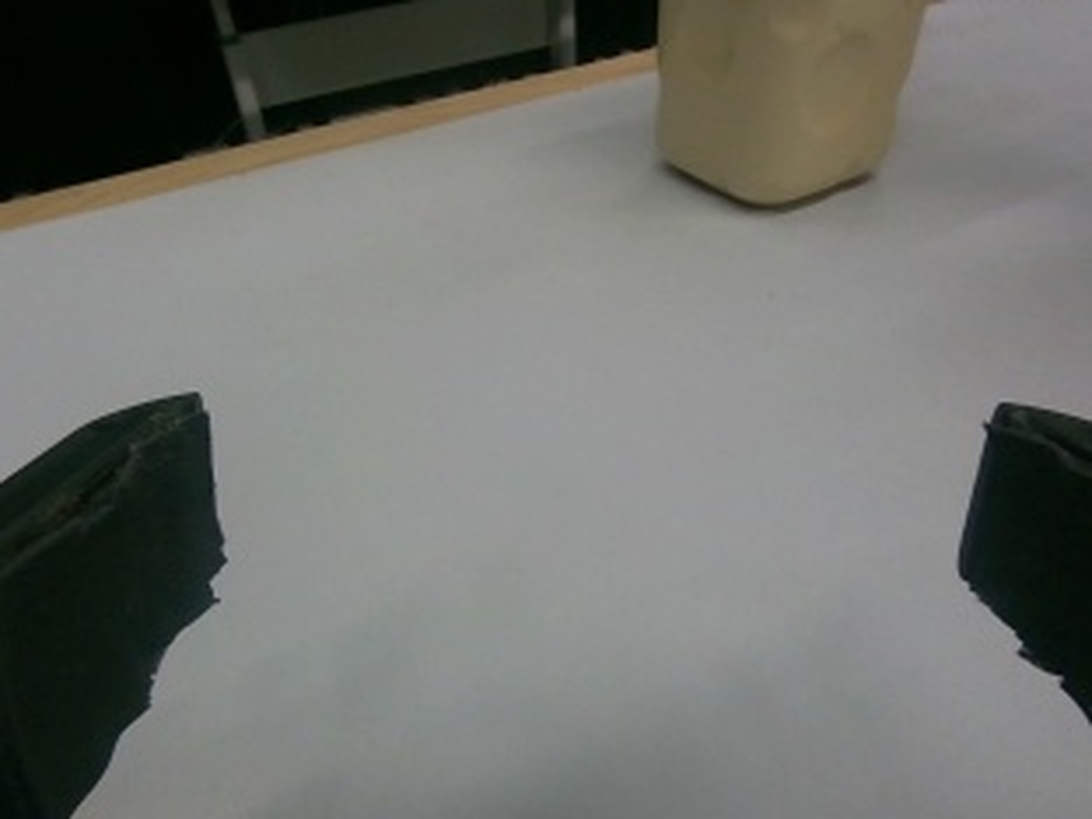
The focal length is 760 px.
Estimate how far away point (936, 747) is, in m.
0.15
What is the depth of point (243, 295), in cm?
29.7
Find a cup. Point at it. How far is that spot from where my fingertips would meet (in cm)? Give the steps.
Where the fingertips would meet: pixel (582, 450), depth ~ 11.4 cm
Cup: pixel (792, 85), depth ~ 28.2 cm
Forward = object depth - fingertip depth = 28.2 - 11.4 = 16.8 cm
Right of the fingertips ~ 9.3 cm
Down from the fingertips ~ -12.5 cm
Distance = sqrt(forward**2 + right**2 + down**2) = sqrt(16.8**2 + 9.3**2 + (-12.5)**2) = 22.9 cm
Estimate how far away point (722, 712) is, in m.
0.16
